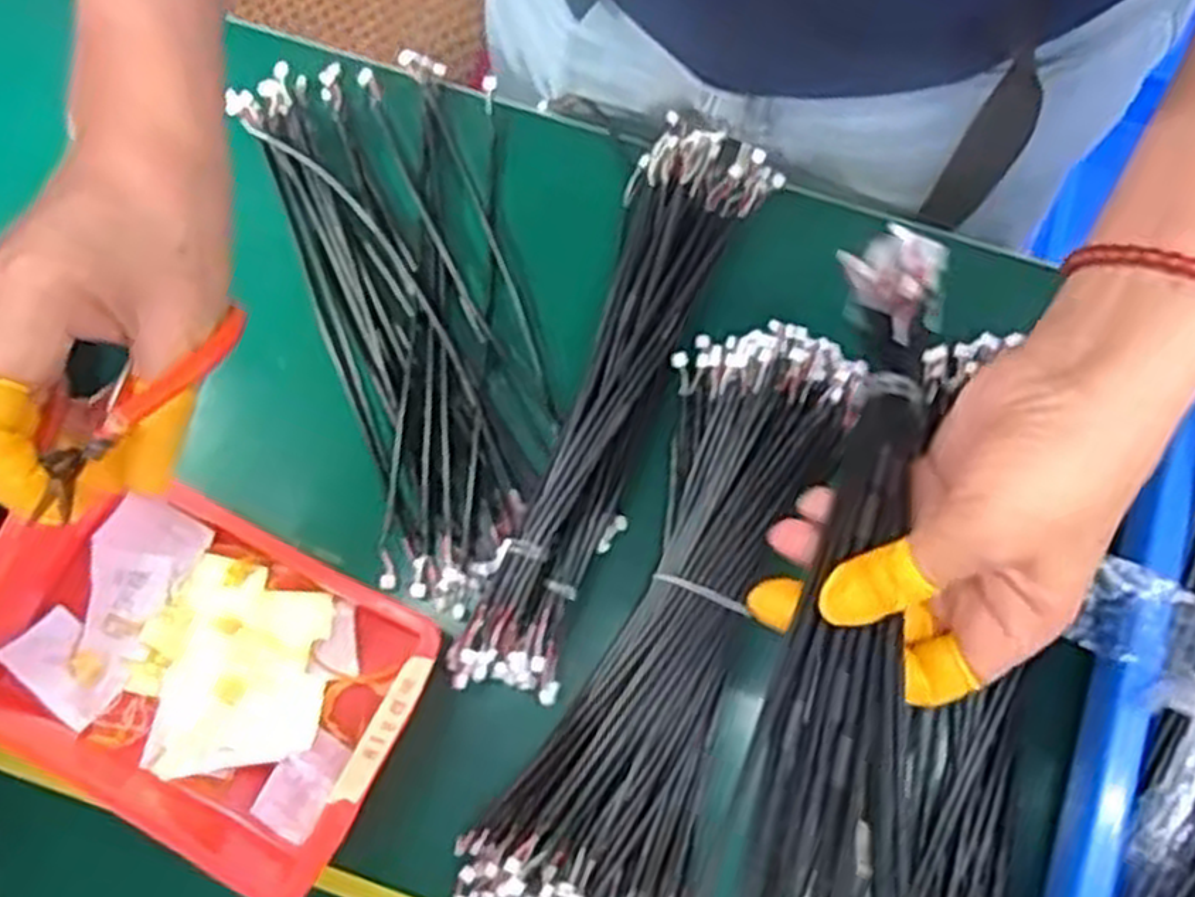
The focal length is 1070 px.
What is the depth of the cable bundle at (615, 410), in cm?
51.1
